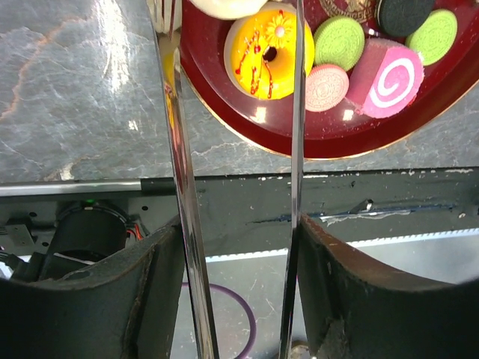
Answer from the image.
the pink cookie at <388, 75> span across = 56mm.
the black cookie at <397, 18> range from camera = 227mm.
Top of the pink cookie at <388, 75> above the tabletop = 40mm.
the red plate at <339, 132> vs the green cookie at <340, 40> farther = The red plate.
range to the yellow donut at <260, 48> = 202mm.
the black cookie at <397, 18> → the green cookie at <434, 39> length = 49mm.
